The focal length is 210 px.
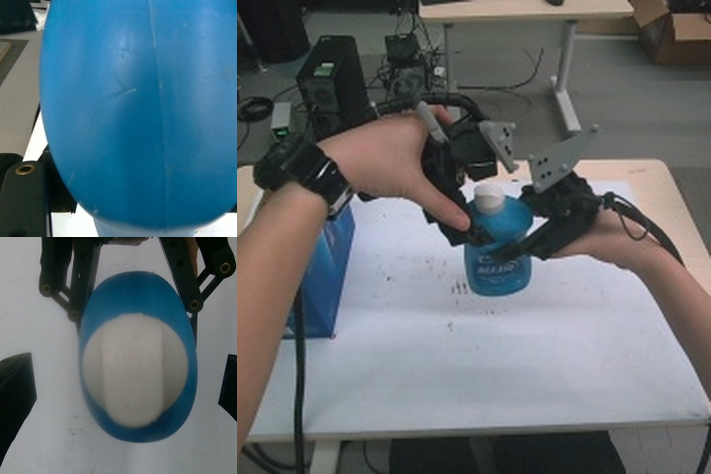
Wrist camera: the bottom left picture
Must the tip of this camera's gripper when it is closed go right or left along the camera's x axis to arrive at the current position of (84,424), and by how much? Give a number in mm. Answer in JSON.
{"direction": "left", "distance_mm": 63}

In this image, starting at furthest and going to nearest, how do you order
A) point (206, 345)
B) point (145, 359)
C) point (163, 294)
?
point (206, 345) → point (163, 294) → point (145, 359)

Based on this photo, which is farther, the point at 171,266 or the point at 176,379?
the point at 171,266

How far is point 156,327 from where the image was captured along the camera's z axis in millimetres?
72

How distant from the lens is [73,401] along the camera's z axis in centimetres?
37.6

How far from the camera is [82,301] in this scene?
128 millimetres

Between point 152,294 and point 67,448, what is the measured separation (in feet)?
1.141

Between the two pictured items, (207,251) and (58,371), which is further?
(58,371)

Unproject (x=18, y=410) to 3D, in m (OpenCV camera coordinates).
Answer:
(-0.039, 0.021, 0.080)

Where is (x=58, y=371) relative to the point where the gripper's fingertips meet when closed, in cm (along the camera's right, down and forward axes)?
(-11.4, 2.4, 27.5)

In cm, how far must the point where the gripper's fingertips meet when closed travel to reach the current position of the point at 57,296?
6.0

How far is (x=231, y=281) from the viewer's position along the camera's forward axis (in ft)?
1.170

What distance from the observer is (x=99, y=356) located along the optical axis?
0.073 metres

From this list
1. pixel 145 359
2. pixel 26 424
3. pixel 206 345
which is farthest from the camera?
pixel 26 424

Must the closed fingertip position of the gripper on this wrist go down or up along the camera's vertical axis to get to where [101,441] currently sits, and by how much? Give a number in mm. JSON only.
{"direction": "down", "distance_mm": 139}

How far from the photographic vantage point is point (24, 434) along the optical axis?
0.384 metres

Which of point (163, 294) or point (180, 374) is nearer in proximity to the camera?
point (180, 374)

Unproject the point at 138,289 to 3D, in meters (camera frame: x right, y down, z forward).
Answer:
(0.009, -0.029, 0.096)

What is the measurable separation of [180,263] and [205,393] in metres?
0.273

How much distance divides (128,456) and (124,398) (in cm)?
31.6

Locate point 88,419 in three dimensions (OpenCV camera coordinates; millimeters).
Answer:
(-52, 110, 366)

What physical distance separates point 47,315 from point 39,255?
0.131m

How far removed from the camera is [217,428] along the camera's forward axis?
33.4 centimetres

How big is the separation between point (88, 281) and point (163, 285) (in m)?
0.044

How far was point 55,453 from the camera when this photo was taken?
1.213 feet

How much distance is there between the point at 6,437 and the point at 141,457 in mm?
314

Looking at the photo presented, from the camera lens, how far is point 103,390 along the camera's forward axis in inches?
2.90
